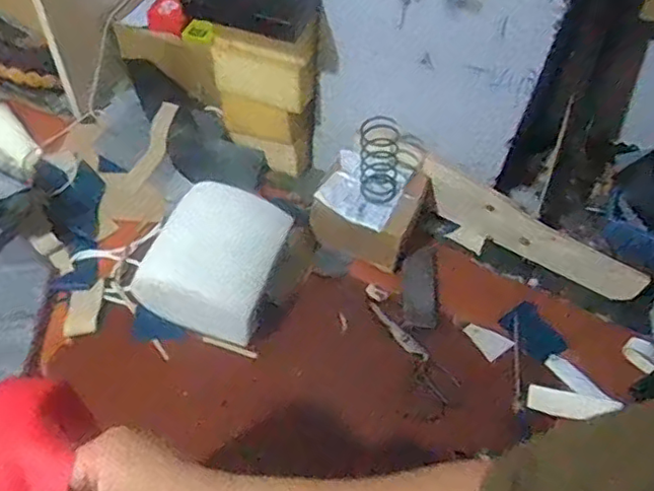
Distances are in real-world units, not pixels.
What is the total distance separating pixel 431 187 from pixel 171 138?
476mm

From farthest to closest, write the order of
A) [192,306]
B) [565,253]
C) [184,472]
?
[565,253] → [192,306] → [184,472]

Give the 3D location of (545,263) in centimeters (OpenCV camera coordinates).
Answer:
(36.0, 2.9, 102.4)

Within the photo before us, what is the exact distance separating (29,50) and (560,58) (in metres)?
0.967

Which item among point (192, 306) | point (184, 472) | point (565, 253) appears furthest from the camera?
point (565, 253)

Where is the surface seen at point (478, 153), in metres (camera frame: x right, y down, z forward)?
(0.243, -0.147, 0.998)

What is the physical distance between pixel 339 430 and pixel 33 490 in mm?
542

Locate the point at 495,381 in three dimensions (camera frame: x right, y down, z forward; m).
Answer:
(0.247, 0.200, 0.910)

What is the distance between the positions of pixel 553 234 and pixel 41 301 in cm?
79.5

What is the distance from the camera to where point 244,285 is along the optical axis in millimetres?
878

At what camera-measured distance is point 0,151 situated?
112.2 cm

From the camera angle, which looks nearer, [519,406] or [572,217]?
[519,406]

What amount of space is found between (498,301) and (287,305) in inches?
13.68

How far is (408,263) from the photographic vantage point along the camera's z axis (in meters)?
1.024

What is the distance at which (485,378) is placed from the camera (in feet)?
3.000

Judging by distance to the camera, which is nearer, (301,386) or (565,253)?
(301,386)

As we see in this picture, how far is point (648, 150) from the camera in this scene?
105.6cm

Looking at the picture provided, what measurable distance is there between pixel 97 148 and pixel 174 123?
0.492ft

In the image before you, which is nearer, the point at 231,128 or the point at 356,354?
the point at 356,354

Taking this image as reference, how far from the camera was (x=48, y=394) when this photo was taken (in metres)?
0.434

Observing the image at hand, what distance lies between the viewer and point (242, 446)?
0.859 metres

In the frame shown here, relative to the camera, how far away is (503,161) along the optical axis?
100.2 cm

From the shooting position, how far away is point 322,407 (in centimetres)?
89.4
